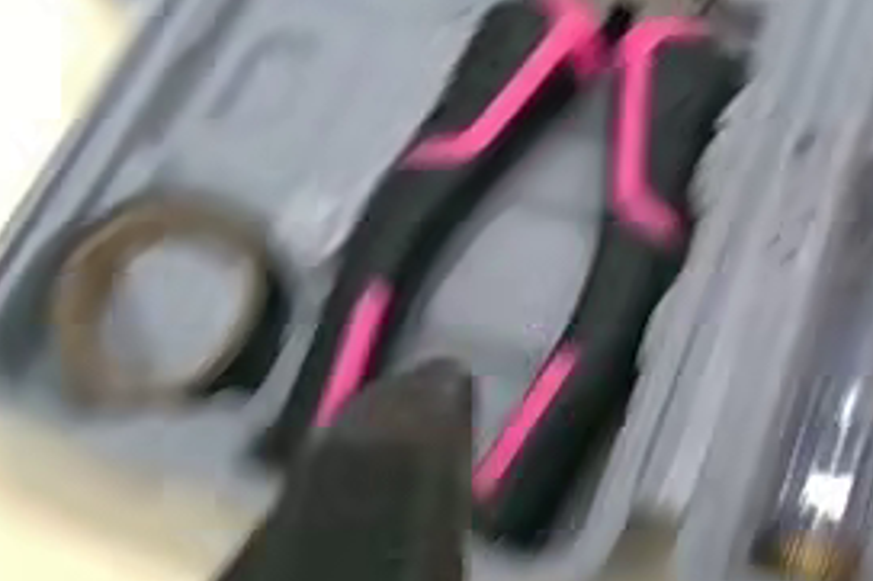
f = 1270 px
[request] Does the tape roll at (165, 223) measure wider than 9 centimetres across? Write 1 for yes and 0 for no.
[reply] 0
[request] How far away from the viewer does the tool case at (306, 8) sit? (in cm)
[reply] 24.7 centimetres
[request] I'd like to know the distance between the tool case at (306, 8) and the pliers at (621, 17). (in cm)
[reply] 6.3 centimetres
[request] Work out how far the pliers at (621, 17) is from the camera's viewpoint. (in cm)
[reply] 23.2 centimetres
